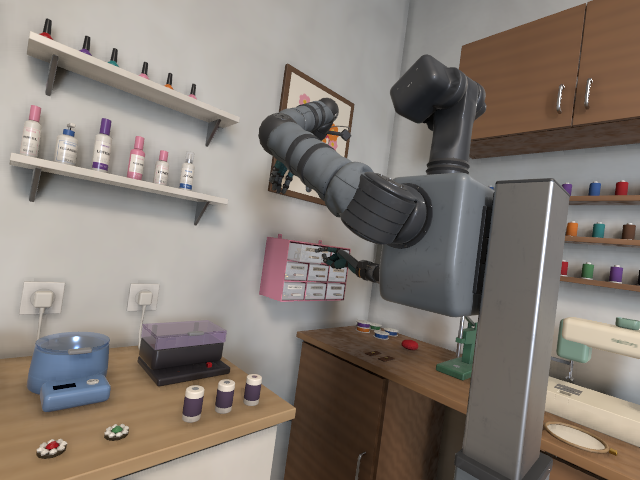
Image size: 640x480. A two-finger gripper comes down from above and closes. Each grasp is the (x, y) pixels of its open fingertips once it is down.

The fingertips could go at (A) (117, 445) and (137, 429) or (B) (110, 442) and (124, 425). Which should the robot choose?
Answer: B

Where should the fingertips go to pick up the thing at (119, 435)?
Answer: [[109, 447], [123, 421]]

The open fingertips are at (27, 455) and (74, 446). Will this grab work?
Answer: Yes

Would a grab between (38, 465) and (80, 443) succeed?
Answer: No

